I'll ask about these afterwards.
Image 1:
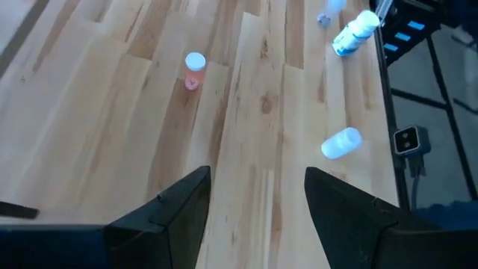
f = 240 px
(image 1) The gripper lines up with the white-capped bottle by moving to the right.
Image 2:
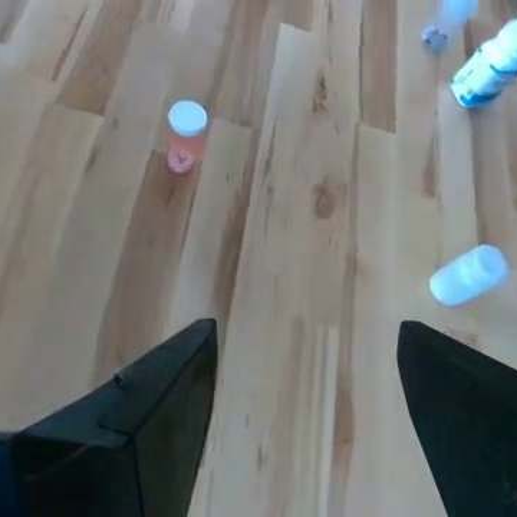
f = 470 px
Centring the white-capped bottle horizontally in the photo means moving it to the left.
